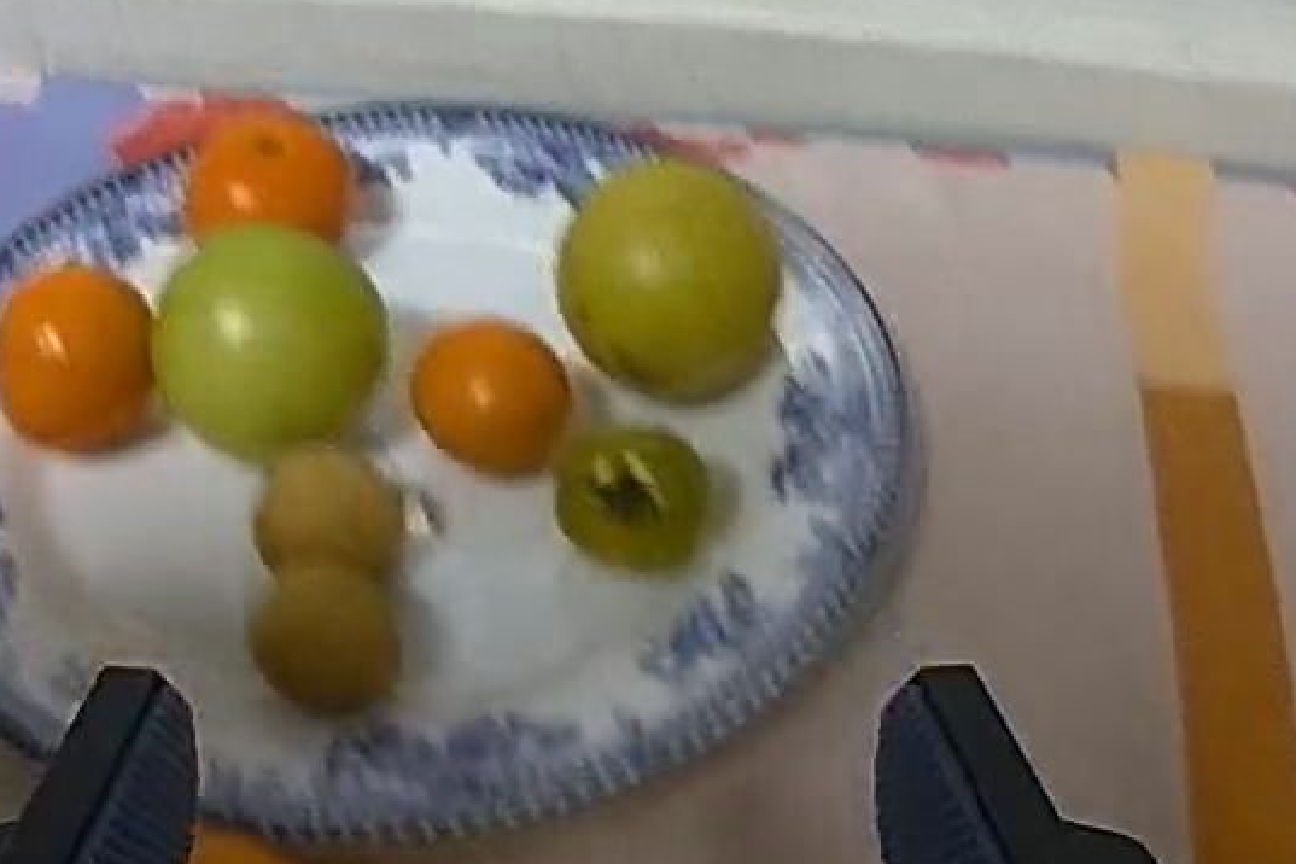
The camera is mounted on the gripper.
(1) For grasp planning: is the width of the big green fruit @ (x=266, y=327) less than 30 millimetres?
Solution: Nope
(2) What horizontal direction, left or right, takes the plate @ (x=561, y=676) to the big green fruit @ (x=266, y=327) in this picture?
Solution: left
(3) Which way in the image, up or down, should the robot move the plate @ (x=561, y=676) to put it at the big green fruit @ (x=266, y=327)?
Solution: up
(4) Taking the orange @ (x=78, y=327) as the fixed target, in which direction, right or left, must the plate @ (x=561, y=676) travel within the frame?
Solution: left
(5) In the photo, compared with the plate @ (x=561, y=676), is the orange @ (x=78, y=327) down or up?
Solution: up
